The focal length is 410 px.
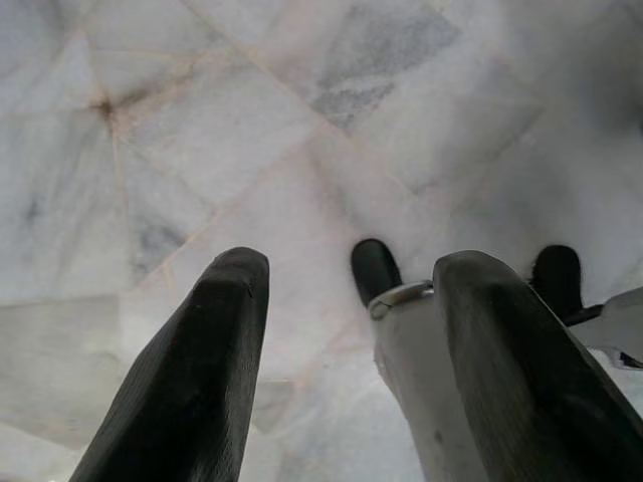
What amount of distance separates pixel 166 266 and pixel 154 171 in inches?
6.41

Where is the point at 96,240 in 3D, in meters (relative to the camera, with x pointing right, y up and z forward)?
(-0.394, 0.001, 0.701)

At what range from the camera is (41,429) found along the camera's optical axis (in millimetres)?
718

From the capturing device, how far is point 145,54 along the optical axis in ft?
2.257

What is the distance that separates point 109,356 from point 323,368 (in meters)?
0.371

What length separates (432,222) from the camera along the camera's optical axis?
2.207ft

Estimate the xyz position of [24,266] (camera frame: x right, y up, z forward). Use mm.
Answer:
(-525, -44, 709)

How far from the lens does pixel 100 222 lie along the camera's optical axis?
70.0cm

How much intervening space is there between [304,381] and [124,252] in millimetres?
377

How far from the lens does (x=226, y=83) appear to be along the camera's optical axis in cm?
68.2

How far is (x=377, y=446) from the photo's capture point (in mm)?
688

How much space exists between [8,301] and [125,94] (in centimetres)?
41.3

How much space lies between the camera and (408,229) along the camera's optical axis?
2.213 ft

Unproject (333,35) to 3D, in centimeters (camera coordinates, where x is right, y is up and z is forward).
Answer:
(1.0, 33.8, 67.2)

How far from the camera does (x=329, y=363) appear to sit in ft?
2.236

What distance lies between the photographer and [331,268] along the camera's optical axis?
678 millimetres

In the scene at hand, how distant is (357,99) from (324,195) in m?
0.165

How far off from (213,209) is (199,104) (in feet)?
0.579
